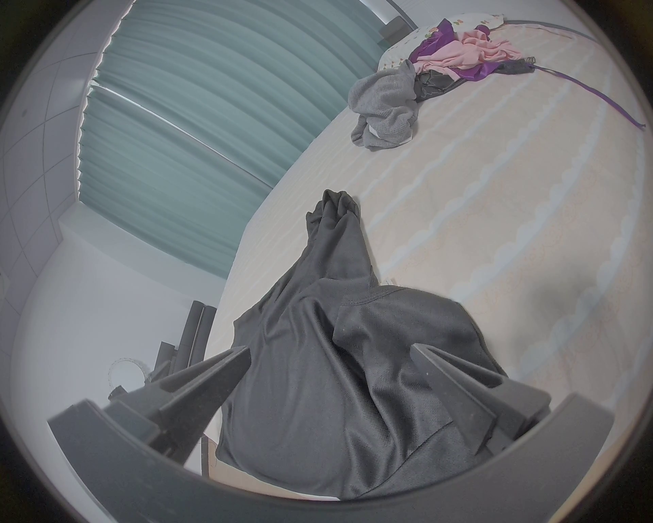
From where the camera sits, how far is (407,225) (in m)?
0.199

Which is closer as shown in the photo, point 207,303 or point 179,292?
point 179,292

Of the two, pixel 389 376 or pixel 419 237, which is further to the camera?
pixel 419 237

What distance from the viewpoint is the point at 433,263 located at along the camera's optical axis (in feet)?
0.512

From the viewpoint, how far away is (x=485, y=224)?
0.417 ft

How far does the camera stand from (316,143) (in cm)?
87.5

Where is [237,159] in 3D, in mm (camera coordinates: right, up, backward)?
(-778, 898, -1325)

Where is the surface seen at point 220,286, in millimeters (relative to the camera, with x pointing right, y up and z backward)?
(-1534, -354, -2331)

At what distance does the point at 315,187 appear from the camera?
502 millimetres

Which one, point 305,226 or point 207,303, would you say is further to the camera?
point 207,303

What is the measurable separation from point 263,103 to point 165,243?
2045 mm

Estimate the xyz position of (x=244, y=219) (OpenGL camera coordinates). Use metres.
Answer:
(-0.892, 0.460, -1.786)

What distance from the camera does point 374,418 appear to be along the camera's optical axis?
0.119 m

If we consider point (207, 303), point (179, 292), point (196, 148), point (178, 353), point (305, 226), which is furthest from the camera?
point (207, 303)

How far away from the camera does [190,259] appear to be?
2.072 meters

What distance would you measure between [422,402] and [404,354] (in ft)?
0.140

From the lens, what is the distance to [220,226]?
180.0cm

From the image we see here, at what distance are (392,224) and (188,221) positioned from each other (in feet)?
7.342

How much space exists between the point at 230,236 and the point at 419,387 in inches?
87.18

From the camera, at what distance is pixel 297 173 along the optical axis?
2.734 ft

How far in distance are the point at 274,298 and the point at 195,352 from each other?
2141mm

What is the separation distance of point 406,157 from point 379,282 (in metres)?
0.214

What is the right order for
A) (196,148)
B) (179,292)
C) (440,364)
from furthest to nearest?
(179,292), (196,148), (440,364)
